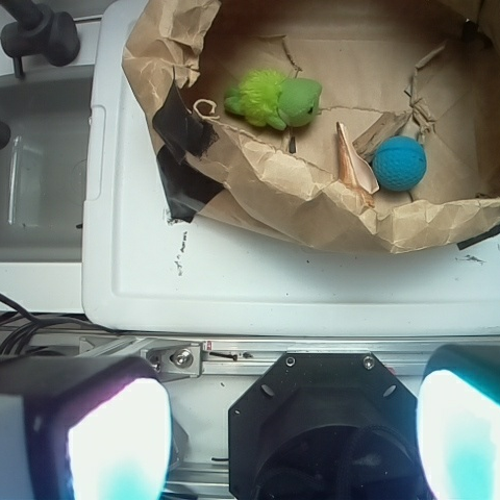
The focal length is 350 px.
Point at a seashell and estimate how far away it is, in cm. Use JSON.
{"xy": [355, 160], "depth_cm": 27.0}
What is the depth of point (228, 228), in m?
0.285
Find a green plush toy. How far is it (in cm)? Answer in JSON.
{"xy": [274, 99], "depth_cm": 25.3}
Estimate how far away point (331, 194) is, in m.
0.171
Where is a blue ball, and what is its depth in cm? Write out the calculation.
Location: (399, 163)
Endpoints: (399, 135), (399, 192)
Size in pixels = 192 − 135 = 57 px
Physical size ≈ 4.2 cm
Distance = focal length × physical size ÷ size in pixels = 350 × 4.2 ÷ 57 = 25.8 cm
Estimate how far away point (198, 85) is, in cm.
28.9
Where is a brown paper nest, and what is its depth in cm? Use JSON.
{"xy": [278, 203], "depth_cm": 18.1}
